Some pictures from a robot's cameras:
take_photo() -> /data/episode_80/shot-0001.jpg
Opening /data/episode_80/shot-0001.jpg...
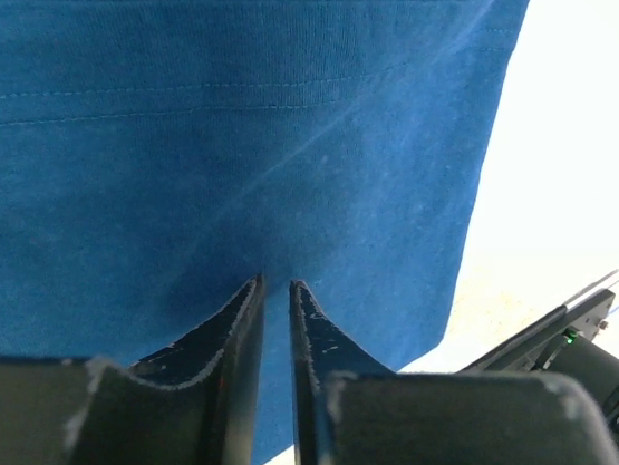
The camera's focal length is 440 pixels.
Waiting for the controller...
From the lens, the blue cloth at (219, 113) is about 11 cm away.
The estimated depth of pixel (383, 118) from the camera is 15 cm.
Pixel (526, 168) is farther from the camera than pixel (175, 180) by 14 cm.
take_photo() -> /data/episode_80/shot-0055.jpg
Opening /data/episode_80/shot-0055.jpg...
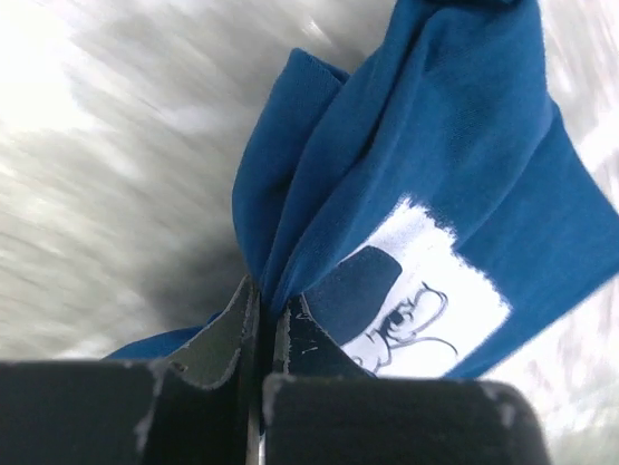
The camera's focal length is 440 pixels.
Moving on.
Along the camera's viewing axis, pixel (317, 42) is 17 cm out.
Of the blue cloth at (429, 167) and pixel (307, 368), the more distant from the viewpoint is the blue cloth at (429, 167).
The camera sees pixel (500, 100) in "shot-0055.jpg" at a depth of 17 cm.
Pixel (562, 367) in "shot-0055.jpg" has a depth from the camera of 33 cm.
